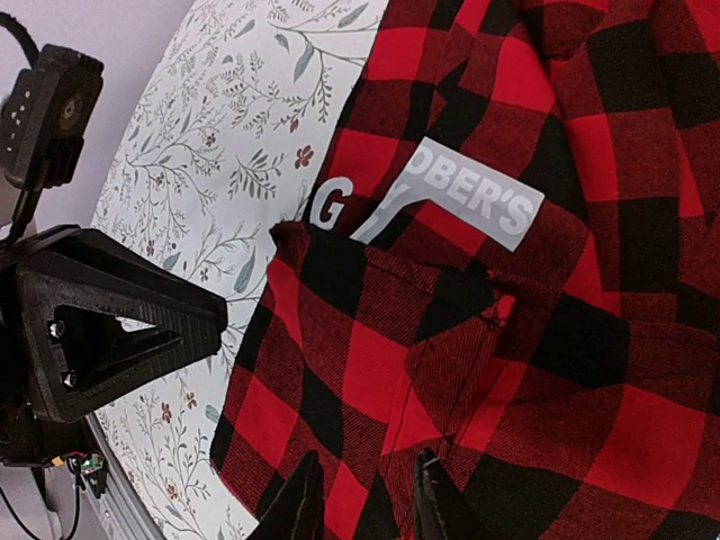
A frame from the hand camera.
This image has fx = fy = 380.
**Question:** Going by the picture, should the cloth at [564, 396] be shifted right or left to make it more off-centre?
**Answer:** right

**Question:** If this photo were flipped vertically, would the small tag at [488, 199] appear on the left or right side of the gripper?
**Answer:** right

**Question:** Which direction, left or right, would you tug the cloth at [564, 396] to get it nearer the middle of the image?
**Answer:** left

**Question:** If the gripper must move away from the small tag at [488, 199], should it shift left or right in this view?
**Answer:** left

